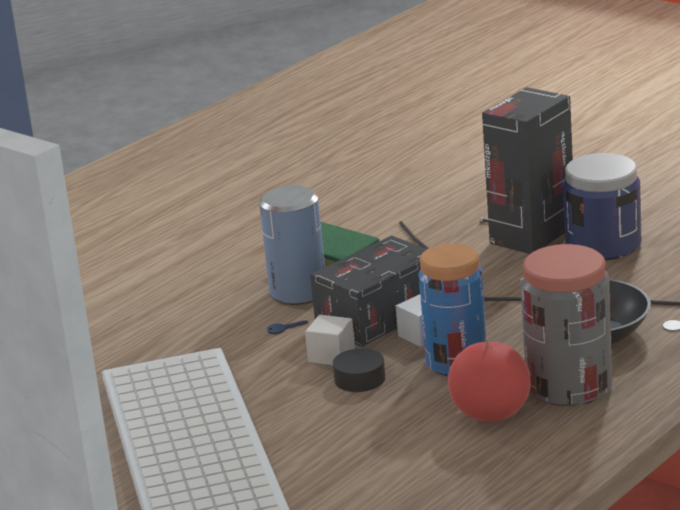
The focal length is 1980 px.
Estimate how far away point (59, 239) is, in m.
1.228
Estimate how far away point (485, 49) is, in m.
2.920
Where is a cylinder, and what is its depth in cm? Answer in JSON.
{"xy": [359, 370], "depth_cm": 204.0}
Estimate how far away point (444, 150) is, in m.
2.593
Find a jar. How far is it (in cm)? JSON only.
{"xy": [567, 325], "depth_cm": 193.4}
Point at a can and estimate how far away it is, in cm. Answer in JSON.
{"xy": [291, 242], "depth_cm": 219.4}
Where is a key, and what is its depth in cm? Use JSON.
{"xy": [281, 327], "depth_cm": 218.0}
